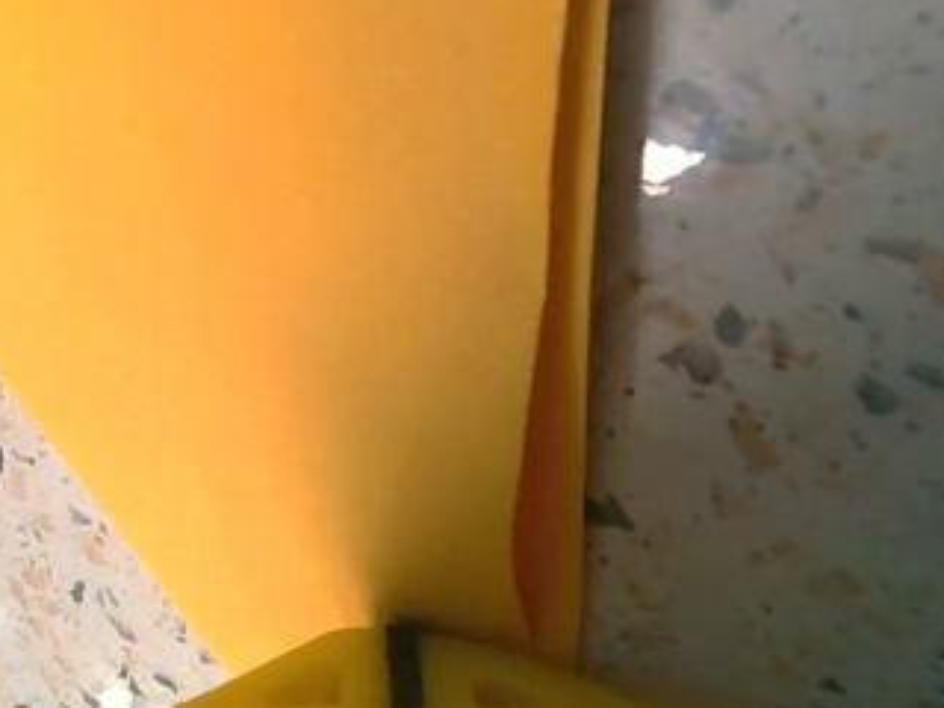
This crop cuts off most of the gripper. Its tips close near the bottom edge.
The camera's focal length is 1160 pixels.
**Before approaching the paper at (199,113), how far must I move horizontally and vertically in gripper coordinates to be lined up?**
1.5 cm to the left, 4.7 cm up

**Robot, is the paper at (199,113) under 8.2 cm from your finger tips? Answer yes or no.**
yes

